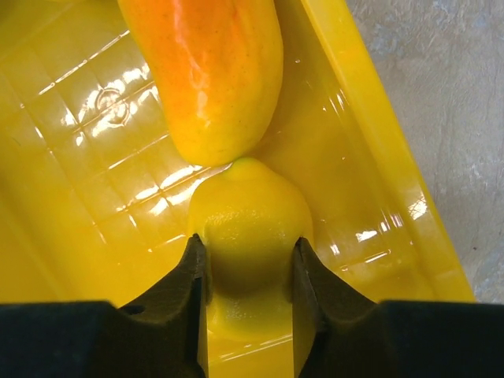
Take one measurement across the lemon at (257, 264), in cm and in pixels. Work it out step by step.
Real span ≈ 7.7 cm
Opposite edges: (237, 160), (272, 336)
Span in the image = √((272 − 237)² + (336 − 160)²) = 179 px
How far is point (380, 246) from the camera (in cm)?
18.3
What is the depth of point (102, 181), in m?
0.203
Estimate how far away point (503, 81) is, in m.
0.155
